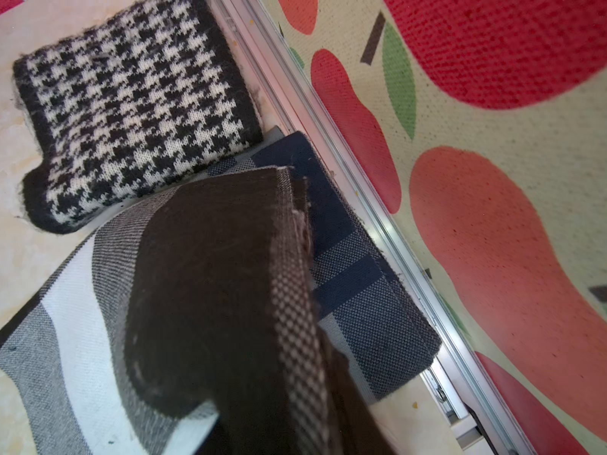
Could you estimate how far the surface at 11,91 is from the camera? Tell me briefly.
Around 11.0 in.
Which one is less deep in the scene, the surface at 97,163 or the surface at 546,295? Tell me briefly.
Pretty sure it's the surface at 546,295.
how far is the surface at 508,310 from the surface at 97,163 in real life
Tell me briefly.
The distance is about 12.8 in.
